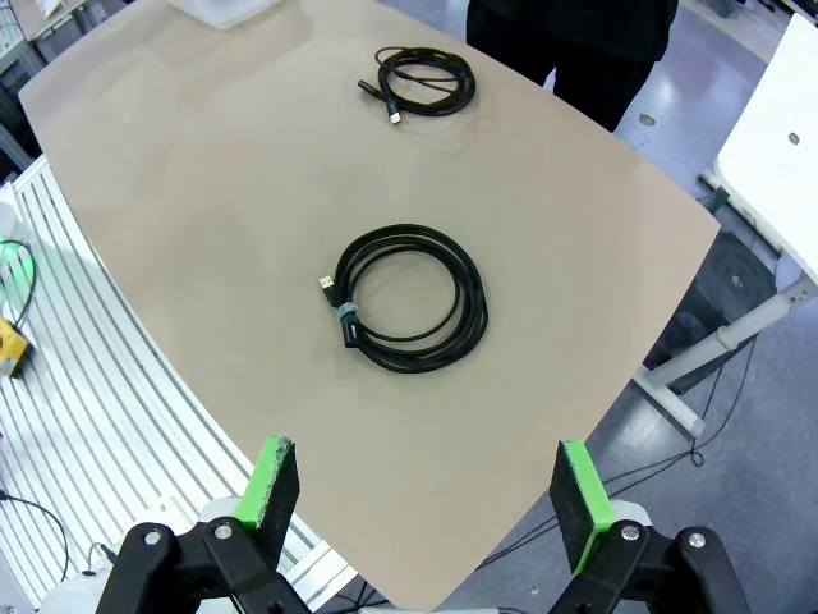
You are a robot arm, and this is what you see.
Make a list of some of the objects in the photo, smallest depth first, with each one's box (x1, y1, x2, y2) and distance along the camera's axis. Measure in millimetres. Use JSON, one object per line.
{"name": "coiled black cable", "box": [320, 224, 488, 374], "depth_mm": 458}
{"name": "white table", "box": [0, 157, 355, 610], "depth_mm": 558}
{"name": "coiled black cable", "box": [358, 47, 477, 124], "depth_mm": 569}

